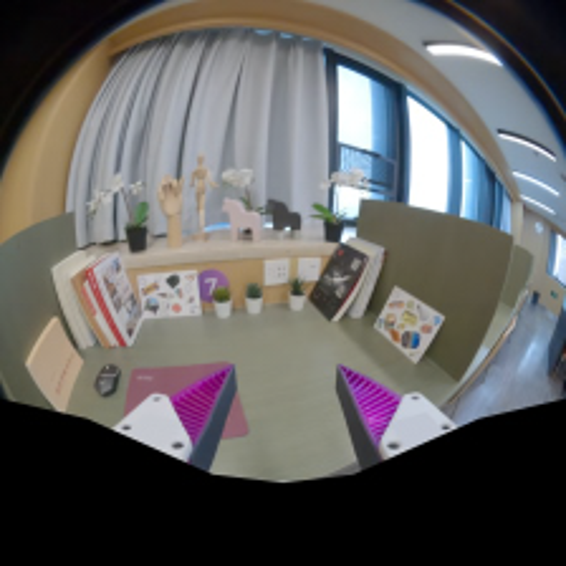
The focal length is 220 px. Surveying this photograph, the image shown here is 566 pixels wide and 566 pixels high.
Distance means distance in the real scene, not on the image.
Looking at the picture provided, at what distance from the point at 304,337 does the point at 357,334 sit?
165mm

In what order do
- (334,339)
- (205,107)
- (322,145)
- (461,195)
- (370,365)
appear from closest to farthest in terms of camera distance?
(370,365), (334,339), (205,107), (322,145), (461,195)

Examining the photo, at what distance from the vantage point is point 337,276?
29.38 inches

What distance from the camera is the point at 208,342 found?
22.65 inches

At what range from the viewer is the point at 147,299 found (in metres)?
0.638

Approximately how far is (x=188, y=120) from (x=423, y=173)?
1.839m

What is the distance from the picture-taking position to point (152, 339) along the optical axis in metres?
0.554

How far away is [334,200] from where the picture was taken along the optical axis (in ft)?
4.259

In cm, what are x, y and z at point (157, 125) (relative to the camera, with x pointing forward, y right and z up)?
(70.5, -59.6, 74.6)

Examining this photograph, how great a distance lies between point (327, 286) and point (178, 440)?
0.738 metres

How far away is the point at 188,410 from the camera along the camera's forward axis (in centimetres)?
9.1

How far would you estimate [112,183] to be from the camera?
47.6cm

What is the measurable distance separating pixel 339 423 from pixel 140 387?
43.9cm

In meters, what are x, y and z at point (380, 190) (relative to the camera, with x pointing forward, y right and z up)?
(1.413, 0.710, 0.671)

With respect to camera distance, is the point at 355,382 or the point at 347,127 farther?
the point at 347,127

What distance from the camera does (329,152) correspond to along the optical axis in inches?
44.70

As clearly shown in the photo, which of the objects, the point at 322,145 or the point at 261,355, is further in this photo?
the point at 322,145

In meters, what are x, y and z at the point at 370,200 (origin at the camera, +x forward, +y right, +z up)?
(0.704, 0.307, 0.288)

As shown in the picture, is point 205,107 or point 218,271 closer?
point 218,271

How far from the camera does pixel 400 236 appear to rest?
59.7 centimetres

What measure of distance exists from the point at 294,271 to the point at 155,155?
823 mm

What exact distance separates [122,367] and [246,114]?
1.167m

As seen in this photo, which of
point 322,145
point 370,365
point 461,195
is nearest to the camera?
point 370,365
